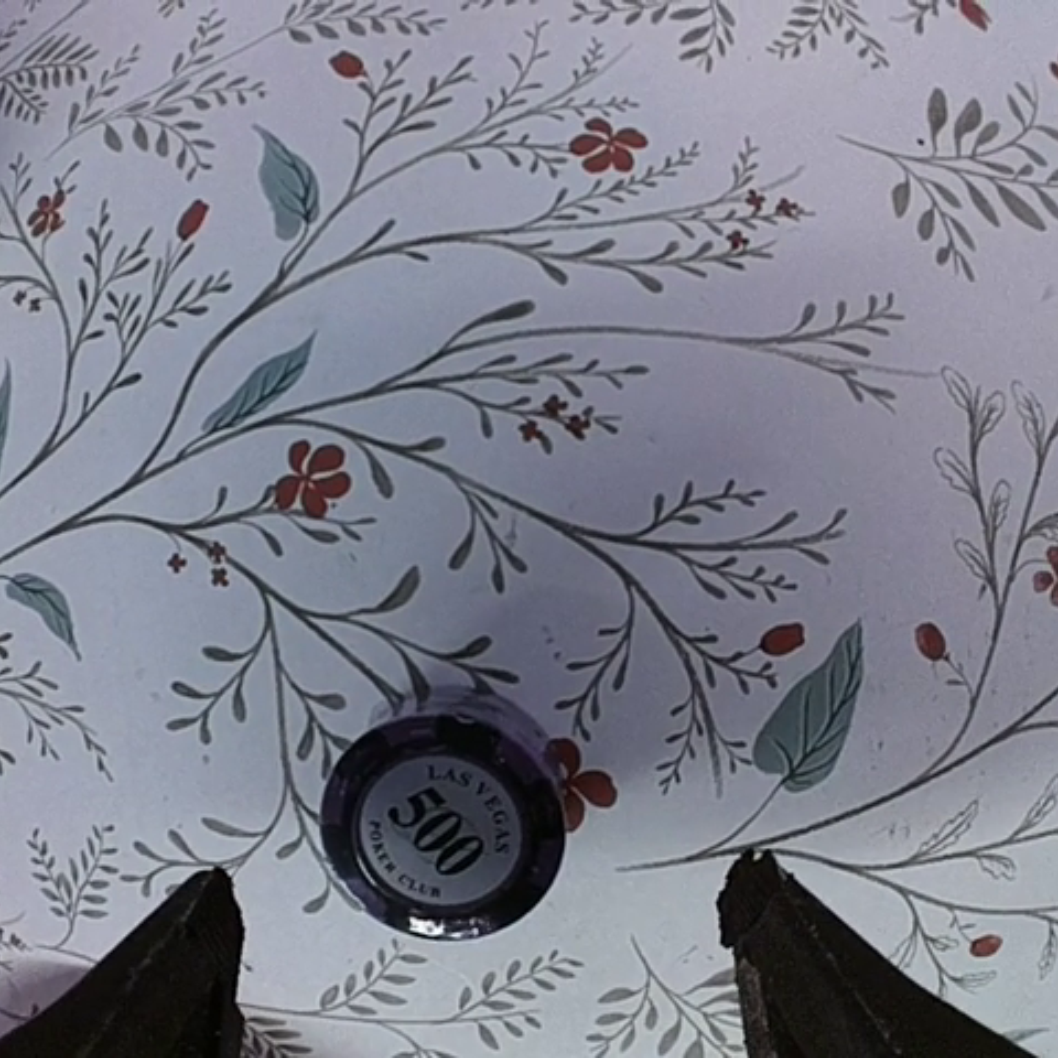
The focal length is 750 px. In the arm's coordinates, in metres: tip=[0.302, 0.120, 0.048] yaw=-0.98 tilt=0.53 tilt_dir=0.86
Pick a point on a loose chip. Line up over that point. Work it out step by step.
Loose chip: at (441, 818)
Spot straight below the gripper: (500, 863)
Offset right in the picture ≈ -0.009 m
Offset up in the picture ≈ 0.008 m
Picture right, in the arm's axes = (cos(yaw), sin(yaw)) = (cos(-0.98), sin(-0.98)) = (0.557, -0.830)
Picture up, in the arm's axes = (-sin(yaw), cos(yaw)) = (0.830, 0.557)
Move = offset right * picture right + offset up * picture up = -0.009 * (0.557, -0.830) + 0.008 * (0.830, 0.557) = (0.002, 0.012) m
Target = tip + move = (0.302, 0.120) + (0.002, 0.012) = (0.304, 0.132) m
Length of the move = sqrt(0.002^2 + 0.012^2) = 0.012 m
Lined up before the move (within 0.02 m)? 0.012 < 0.02, so yes
